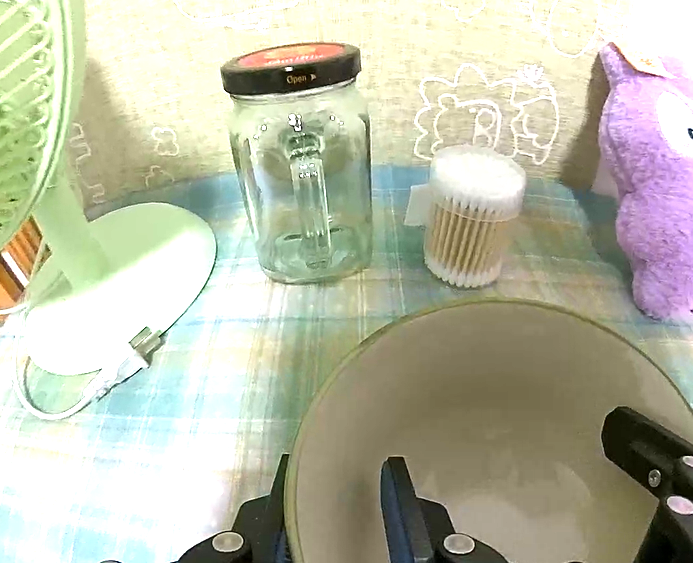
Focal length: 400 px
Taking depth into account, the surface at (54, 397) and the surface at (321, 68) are 25.0 cm apart.
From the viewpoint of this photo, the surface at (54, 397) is 20.5 cm away.
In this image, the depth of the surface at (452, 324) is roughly 12.9 cm.
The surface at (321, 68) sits 17.0 cm from the camera.
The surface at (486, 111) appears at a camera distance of 30.5 cm.
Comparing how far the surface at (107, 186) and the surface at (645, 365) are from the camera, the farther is the surface at (107, 186).
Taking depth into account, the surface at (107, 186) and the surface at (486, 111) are 36.4 cm apart.
